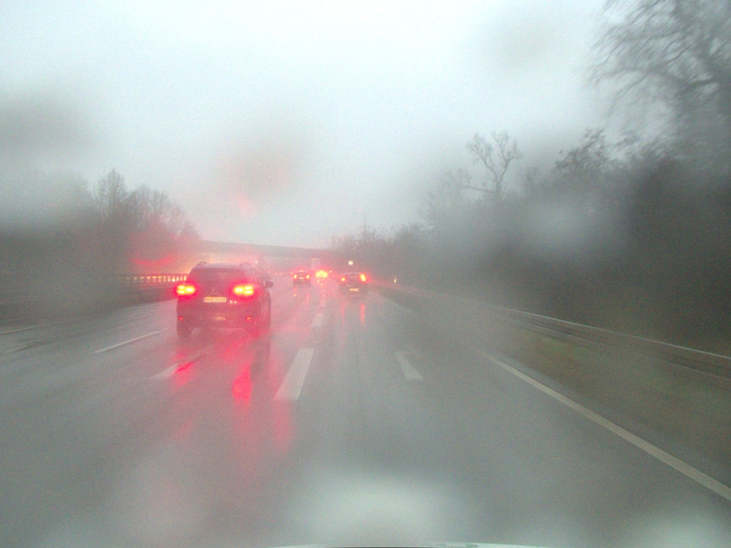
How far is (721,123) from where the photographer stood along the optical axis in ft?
21.6

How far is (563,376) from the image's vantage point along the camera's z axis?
11.2 meters

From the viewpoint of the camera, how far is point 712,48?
643 centimetres

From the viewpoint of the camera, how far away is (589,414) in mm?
8153

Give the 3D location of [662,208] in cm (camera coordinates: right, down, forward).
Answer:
(275, -58, 676)

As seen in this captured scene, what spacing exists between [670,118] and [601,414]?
3.17 metres

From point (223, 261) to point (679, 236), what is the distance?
10.3 meters

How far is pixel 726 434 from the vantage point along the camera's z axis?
6.97 m

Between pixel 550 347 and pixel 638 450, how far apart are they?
32.0 feet

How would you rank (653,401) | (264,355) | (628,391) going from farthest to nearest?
1. (264,355)
2. (628,391)
3. (653,401)

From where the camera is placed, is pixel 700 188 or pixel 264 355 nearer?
pixel 700 188

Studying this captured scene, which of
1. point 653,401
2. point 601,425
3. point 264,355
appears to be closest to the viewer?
point 601,425

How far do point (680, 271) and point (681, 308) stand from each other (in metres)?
0.34

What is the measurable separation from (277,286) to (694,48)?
33.7ft

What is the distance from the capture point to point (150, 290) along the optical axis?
15117 mm

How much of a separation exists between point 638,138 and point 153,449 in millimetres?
5098

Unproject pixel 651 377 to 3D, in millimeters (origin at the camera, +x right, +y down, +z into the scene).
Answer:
(4538, 1566, 11636)

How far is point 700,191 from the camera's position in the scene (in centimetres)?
672

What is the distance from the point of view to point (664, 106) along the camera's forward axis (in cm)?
666

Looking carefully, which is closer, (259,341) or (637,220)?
(637,220)

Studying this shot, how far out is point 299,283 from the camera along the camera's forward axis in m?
71.5

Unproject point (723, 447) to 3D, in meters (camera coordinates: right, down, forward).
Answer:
(3.19, 1.47, 6.52)

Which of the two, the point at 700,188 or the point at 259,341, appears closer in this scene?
the point at 700,188
